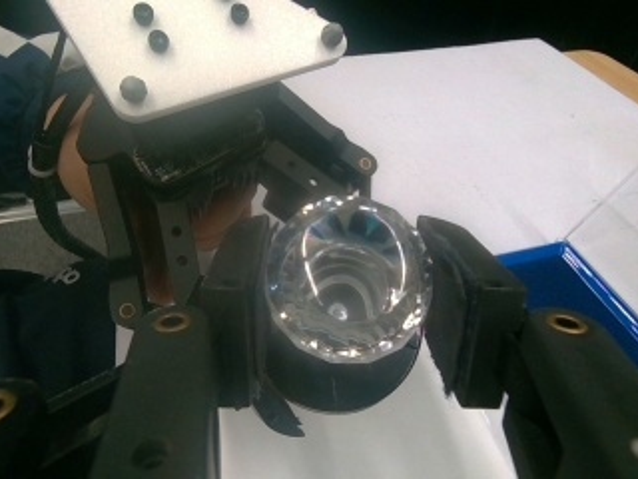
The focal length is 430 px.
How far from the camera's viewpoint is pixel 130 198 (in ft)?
0.48

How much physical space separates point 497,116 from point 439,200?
5.71 inches

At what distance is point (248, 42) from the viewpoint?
0.341ft

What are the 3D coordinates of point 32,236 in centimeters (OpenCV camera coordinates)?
(-75.8, -0.8, 112.2)

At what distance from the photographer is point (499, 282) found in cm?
7.6

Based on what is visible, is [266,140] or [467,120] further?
[467,120]

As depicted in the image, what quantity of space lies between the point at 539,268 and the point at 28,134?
0.28 metres

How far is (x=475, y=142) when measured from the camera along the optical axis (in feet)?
1.25

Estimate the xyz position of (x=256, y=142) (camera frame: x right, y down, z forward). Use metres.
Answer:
(-0.023, -0.035, 0.155)

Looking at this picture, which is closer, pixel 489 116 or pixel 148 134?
pixel 148 134

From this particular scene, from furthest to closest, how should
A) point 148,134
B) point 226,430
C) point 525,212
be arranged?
point 525,212
point 226,430
point 148,134

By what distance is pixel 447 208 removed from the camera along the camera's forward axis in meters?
0.32

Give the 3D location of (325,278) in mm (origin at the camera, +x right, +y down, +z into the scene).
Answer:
(1, 8, 93)

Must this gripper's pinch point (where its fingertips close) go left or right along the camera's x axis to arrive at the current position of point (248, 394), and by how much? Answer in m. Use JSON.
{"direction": "left", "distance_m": 0.019}

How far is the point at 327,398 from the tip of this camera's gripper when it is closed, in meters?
0.03

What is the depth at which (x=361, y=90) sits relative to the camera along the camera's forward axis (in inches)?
16.95

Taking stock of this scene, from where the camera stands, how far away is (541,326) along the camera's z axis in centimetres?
7.0

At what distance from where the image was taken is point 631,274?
285 millimetres

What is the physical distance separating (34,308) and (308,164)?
0.762ft

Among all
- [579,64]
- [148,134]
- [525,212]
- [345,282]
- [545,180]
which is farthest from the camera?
[579,64]

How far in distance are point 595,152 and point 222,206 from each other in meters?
0.35

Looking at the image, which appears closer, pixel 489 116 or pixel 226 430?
pixel 226 430

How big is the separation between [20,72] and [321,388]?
7.93 inches

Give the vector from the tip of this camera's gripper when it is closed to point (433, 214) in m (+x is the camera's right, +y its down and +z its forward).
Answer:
(0.077, -0.024, 0.202)

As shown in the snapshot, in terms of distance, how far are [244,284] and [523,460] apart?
0.172 ft

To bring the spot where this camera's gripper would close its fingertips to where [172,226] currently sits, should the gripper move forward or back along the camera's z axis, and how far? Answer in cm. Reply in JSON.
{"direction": "forward", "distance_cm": 3.2}

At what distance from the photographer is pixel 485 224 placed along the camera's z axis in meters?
0.31
